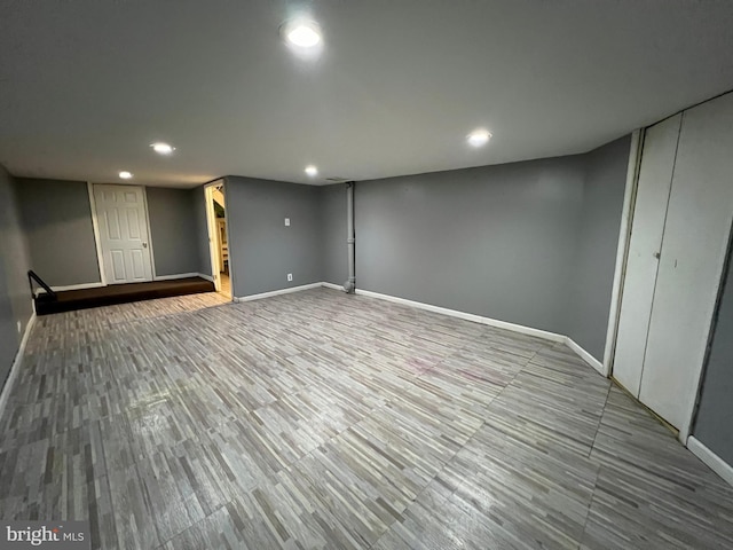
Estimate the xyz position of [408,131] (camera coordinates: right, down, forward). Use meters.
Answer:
(0.37, -1.28, 2.49)

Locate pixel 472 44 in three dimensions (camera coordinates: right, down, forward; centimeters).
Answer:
(48, -104, 127)

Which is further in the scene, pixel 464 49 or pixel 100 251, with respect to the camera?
pixel 100 251

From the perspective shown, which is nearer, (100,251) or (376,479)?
(376,479)

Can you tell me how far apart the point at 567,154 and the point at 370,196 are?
3.11m

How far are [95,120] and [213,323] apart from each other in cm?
272

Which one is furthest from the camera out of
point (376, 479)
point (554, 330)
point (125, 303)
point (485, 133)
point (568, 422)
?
point (125, 303)

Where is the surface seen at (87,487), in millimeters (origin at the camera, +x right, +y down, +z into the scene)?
(-1516, 1155, 1524)

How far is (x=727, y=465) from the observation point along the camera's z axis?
1.61 meters

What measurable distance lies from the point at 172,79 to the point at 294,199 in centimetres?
428

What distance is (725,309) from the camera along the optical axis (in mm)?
1686

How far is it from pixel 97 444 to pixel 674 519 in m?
3.32

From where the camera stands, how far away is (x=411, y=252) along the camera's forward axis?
4863 mm

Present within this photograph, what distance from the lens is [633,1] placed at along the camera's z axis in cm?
101

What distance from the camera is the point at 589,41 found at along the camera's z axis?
1233 millimetres

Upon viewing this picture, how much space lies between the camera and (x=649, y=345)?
88.0 inches

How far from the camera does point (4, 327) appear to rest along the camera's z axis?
2547 millimetres

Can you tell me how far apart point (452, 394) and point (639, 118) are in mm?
2595

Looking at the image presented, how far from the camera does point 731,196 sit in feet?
5.58

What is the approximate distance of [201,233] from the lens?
667 cm

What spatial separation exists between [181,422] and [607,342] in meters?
3.75

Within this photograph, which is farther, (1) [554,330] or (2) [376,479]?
(1) [554,330]

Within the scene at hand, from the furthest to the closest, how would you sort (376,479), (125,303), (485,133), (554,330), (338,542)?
(125,303), (554,330), (485,133), (376,479), (338,542)
